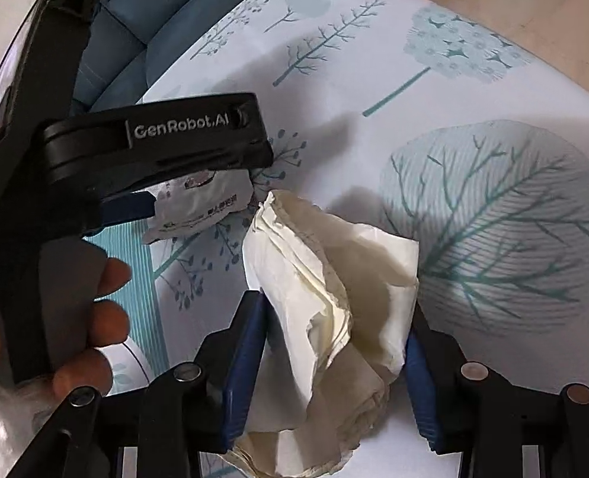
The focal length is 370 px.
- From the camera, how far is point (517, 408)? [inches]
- 2.4in
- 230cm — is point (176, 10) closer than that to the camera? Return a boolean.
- true
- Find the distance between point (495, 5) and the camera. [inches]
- 42.1in
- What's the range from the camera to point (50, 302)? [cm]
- 10.6cm
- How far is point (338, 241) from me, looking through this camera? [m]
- 0.121m
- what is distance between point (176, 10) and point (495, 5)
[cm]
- 162.5cm
